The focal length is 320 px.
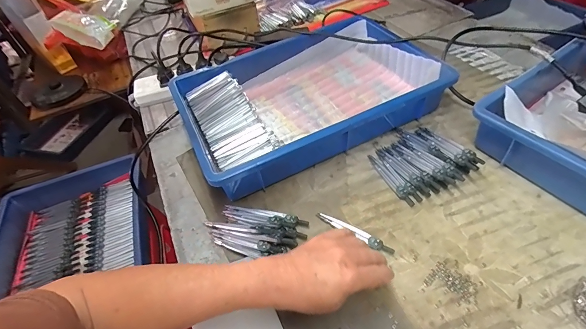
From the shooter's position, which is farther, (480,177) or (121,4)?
(121,4)

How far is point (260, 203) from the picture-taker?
485 millimetres

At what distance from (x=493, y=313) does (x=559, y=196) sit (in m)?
0.196

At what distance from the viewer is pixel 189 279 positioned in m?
0.309

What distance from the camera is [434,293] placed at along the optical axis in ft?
1.216

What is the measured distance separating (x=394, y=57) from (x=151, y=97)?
491mm

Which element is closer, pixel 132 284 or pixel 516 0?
pixel 132 284

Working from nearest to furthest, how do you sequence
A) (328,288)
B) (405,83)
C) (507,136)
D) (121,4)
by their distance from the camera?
1. (328,288)
2. (507,136)
3. (405,83)
4. (121,4)

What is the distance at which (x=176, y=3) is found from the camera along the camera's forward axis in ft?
3.029

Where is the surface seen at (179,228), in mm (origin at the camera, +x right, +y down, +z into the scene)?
(-165, 93, 465)

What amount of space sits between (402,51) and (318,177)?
0.292 meters

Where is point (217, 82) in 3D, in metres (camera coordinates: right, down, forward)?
(-0.139, -0.150, 0.585)

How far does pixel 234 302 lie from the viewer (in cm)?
30.1

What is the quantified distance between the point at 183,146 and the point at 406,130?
38.9 cm

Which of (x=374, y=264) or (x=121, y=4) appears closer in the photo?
(x=374, y=264)

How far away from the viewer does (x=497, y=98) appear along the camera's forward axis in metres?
0.455

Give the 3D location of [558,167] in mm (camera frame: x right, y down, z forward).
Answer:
(333, 4, 403)

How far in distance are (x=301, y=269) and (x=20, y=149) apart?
5.354 ft

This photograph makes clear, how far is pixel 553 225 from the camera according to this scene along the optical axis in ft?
1.337

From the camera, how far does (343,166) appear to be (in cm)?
51.3

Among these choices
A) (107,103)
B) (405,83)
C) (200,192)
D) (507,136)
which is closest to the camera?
(507,136)

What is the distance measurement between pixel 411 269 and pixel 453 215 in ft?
0.334

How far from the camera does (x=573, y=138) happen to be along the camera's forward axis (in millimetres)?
432
